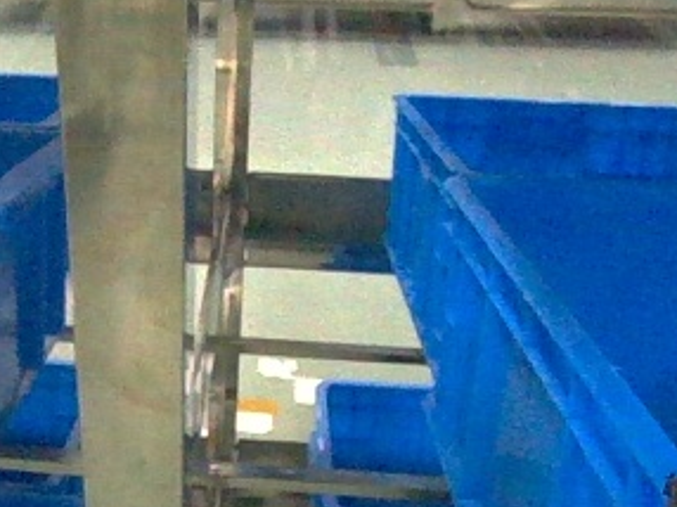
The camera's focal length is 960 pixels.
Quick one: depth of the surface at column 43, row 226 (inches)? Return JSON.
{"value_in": 26}
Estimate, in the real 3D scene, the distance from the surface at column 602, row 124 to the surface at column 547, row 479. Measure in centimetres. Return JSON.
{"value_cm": 77}
